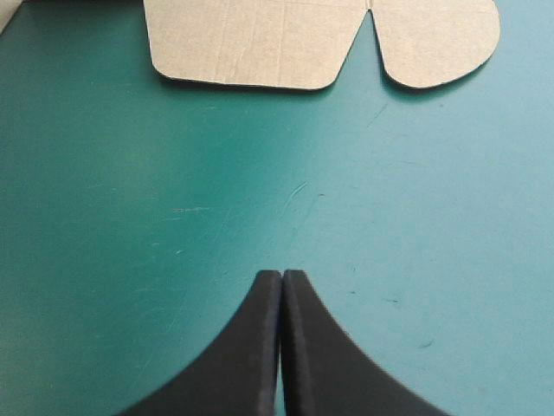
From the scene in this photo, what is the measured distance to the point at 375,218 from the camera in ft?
0.745

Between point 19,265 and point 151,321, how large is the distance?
7.6 cm

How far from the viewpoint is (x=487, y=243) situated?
0.718 ft

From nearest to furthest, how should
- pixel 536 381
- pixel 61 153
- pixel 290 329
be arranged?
pixel 290 329 → pixel 536 381 → pixel 61 153

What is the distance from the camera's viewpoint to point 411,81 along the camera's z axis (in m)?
0.278

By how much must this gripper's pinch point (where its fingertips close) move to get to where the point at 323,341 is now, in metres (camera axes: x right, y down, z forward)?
(0.008, -0.003, -0.040)

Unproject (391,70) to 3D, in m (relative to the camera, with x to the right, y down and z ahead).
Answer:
(0.076, -0.078, 0.284)

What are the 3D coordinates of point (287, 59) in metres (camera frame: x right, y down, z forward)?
(0.008, -0.087, 0.289)

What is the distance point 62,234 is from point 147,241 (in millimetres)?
45

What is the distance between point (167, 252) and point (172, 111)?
0.096 m

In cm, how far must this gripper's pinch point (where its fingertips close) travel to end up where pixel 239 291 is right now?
8.9

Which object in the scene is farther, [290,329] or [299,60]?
[299,60]

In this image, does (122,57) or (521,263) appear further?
(122,57)

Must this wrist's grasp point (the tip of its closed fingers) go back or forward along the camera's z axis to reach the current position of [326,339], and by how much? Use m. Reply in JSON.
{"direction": "back", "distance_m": 0.039}

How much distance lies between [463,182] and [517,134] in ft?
0.168

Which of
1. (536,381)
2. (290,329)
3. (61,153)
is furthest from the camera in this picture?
(61,153)

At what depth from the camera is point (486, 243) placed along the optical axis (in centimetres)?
21.9

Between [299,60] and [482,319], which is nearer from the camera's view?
[482,319]

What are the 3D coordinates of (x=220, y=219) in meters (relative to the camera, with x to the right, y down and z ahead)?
(-0.030, 0.017, 0.228)

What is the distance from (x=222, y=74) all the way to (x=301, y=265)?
14.1cm

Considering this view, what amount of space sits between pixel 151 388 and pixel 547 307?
0.183m

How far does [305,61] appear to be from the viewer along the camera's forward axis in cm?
28.8

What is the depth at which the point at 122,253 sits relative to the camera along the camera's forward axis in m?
0.219

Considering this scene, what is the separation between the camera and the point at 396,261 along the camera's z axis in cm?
21.4

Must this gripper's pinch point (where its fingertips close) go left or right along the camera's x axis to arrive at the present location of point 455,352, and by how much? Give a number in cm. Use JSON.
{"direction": "right", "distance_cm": 7.8}

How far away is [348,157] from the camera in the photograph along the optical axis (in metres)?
0.249

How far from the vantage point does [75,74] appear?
28.9cm
